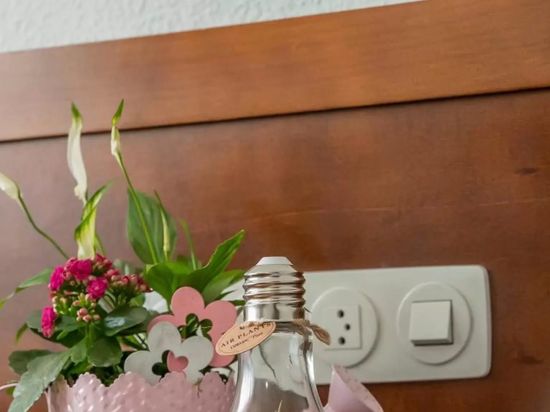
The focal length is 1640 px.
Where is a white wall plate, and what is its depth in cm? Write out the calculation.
Pixel: (395, 322)
Edge pixels: (309, 316), (489, 326)
Size in pixels = √((489 - 309)² + (326 - 316)²) = 180 px
True size ≈ 13.6 cm
Depth = focal length × true size / size in pixels = 1640 × 13.6 / 180 = 123.9 cm
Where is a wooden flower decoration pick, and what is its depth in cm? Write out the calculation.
Pixel: (202, 314)
Edge pixels: (173, 296), (233, 357)
Size in pixels = √((233 - 173)² + (357 - 296)²) = 86 px
True size ≈ 5.4 cm
Depth = focal length × true size / size in pixels = 1640 × 5.4 / 86 = 103.0 cm
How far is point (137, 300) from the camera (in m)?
1.081
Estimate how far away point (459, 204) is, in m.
1.226
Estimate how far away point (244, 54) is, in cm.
128.9
